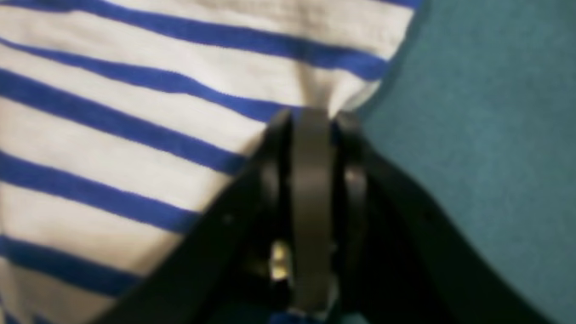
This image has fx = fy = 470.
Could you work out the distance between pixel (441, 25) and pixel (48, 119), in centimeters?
10.0 cm.
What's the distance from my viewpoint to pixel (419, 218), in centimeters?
8.0 cm.
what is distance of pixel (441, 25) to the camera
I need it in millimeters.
108 mm.
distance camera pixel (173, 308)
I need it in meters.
0.065 m.
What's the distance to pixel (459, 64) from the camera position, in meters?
0.108 m.
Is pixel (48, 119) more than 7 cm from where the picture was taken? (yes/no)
Yes.
